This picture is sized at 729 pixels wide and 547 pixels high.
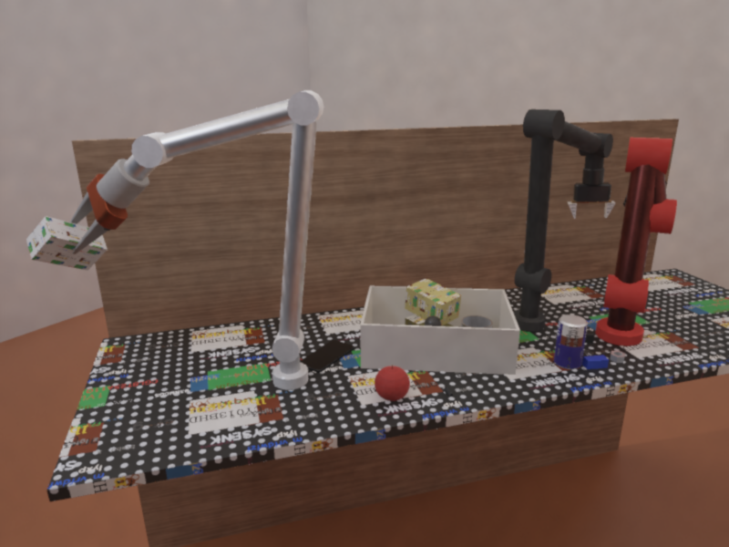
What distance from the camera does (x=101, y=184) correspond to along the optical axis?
1.116 m

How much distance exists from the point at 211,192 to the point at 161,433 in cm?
74.3

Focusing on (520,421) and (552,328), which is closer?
(552,328)

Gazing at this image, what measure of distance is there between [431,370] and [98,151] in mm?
1068

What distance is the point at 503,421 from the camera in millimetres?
2208

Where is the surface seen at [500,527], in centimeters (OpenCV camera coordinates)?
(51.6, 96.1, 204.4)

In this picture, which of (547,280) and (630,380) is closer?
(630,380)

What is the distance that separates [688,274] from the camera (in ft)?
6.432

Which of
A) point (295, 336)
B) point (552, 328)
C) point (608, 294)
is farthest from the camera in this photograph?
point (552, 328)

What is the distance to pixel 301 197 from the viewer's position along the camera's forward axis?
111.8 centimetres

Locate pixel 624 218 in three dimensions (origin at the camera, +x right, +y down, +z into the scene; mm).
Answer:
(696, -147, 1444)

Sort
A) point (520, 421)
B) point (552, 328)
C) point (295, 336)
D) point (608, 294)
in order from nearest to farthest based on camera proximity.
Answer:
point (295, 336) → point (608, 294) → point (552, 328) → point (520, 421)

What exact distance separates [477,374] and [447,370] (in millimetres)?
73

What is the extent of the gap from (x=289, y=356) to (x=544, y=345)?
69.4 cm

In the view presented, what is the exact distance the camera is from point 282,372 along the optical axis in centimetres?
127.0

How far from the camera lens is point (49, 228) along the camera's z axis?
1142 millimetres

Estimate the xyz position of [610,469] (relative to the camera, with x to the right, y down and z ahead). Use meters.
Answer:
(1.062, 0.849, 2.334)

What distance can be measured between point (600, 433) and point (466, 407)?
1.507 m

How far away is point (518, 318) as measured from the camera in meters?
1.544

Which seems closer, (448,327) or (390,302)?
(448,327)

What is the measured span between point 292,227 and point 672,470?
211.9 cm

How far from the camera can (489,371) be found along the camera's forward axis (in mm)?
1323

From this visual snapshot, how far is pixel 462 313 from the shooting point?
155.0cm
